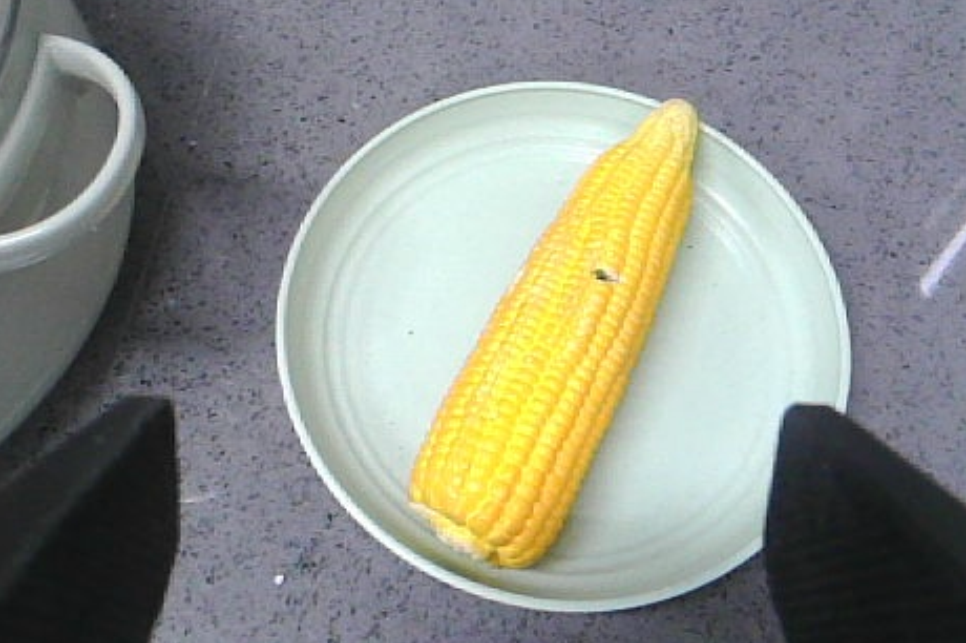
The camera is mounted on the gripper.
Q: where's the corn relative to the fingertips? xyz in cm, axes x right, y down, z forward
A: (1.3, 2.8, 19.5)
